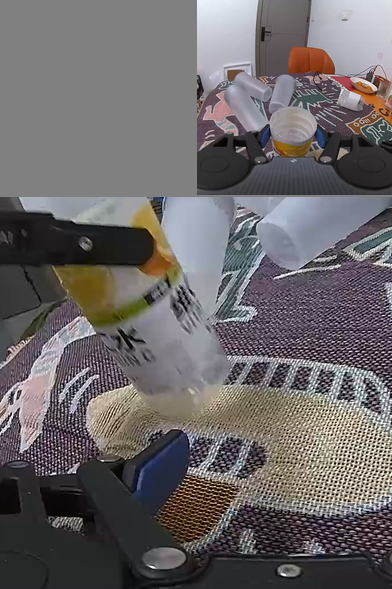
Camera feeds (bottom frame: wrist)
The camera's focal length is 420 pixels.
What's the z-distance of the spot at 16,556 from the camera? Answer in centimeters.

6.1 cm

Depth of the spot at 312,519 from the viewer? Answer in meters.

0.175 m

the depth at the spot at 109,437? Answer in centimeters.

27.4 cm

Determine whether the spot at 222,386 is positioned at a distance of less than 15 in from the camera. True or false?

true

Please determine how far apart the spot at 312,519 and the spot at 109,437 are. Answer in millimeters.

148 mm

